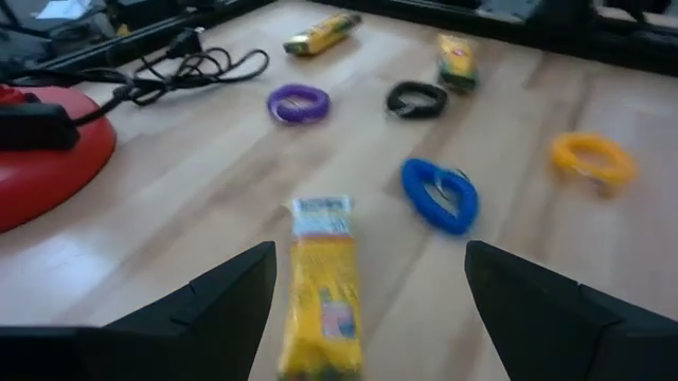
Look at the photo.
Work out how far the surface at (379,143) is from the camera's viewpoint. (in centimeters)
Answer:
Depth: 25.2 cm.
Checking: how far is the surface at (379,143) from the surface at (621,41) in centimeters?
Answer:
They're about 27.5 cm apart.
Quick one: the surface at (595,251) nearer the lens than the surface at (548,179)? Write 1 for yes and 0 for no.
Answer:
1
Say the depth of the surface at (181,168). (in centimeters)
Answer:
I'd estimate 23.6 cm.
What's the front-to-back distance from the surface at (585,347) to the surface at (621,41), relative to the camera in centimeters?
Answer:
By about 26.4 cm.
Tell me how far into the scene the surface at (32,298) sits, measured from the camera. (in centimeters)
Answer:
The camera is 16.8 cm from the surface at (32,298).
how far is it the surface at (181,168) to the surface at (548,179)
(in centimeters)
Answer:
My estimate is 24.6 cm.
